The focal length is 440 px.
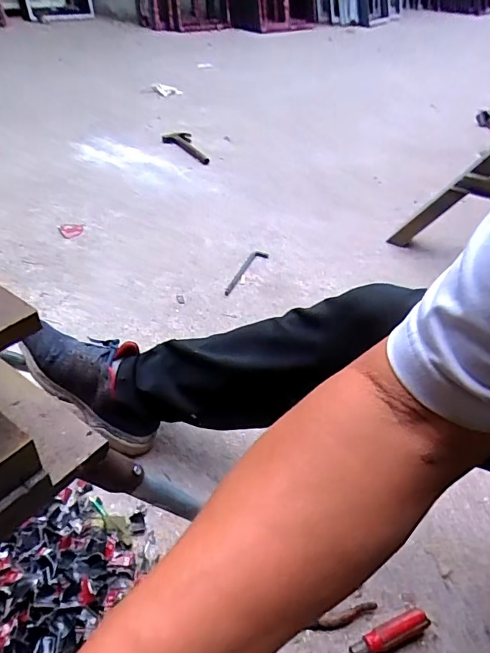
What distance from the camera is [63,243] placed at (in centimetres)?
118.9

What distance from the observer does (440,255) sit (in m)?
1.273

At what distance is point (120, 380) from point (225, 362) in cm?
18.1

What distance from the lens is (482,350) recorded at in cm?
21.4

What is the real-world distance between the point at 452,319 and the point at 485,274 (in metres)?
0.026

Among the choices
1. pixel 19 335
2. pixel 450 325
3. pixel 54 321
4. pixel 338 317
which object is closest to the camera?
pixel 450 325

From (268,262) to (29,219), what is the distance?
0.714 metres

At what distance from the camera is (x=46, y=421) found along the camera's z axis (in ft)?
1.251

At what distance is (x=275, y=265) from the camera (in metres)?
1.185

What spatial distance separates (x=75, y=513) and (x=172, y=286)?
575 millimetres

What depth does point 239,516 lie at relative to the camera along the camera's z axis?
22.2 cm

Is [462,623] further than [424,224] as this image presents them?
No

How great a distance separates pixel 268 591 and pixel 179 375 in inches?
17.29

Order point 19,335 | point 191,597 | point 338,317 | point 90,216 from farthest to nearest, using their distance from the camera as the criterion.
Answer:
point 90,216 → point 338,317 → point 19,335 → point 191,597

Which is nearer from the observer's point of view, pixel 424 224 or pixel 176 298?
pixel 176 298

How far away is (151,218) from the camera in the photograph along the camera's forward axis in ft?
4.523

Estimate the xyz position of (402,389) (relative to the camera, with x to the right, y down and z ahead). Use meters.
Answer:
(0.087, 0.035, 0.245)

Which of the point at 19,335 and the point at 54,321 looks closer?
the point at 19,335

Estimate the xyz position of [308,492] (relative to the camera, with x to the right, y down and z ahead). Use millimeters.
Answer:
(32, 83, 221)

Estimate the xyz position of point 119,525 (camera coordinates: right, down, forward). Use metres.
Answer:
(-0.176, 0.280, 0.621)

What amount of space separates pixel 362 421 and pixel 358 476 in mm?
29

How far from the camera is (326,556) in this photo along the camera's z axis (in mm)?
213

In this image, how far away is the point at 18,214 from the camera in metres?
1.302
